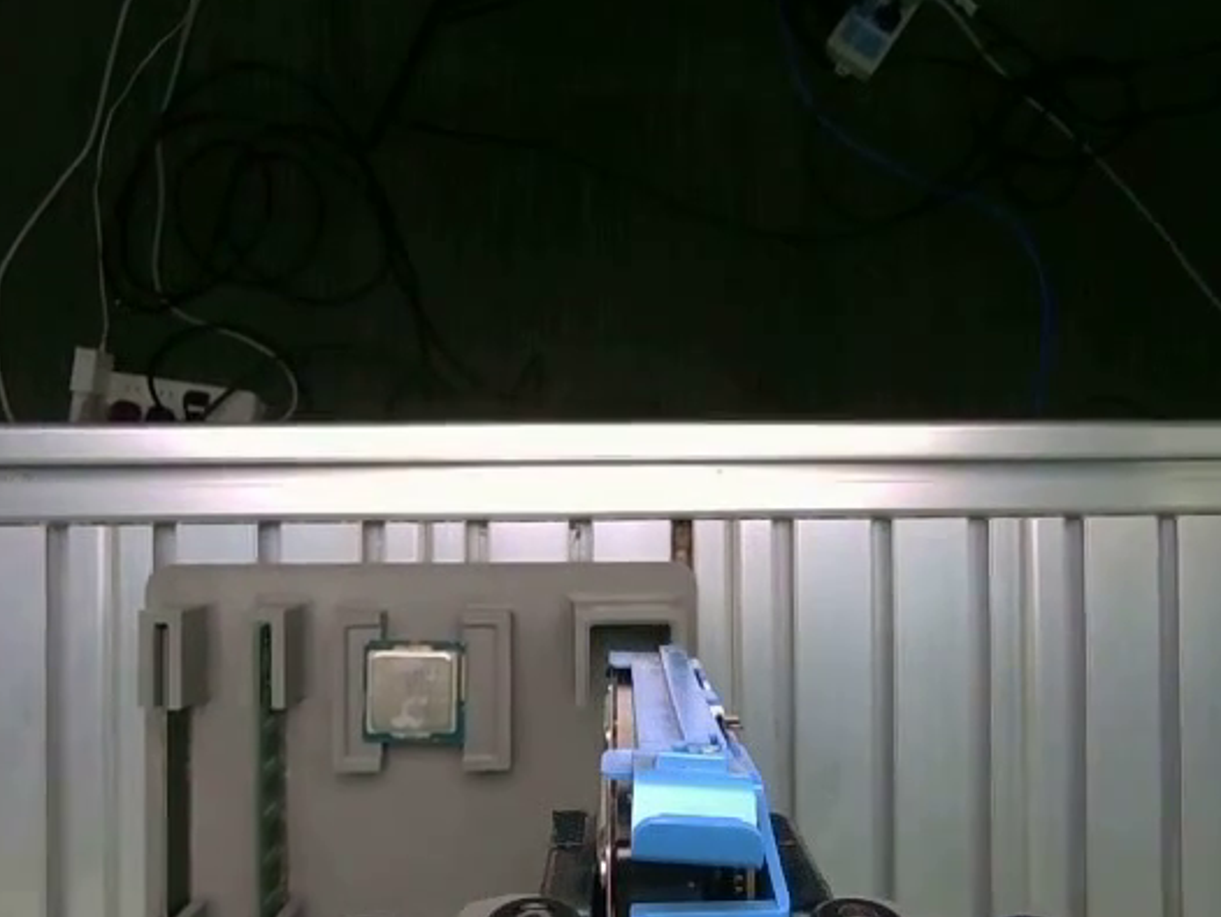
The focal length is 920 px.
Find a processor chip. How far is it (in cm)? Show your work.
Pixel: (412, 679)
Opposite edges: (414, 644), (414, 741)
Size in the image = 741 - 644 = 97 px
Physical size ~ 3.6 cm
Depth = focal length * physical size / size in the image = 920 * 3.6 / 97 = 34.1 cm
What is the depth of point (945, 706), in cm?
36.6
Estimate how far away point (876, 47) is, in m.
1.20
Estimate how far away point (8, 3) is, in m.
1.17
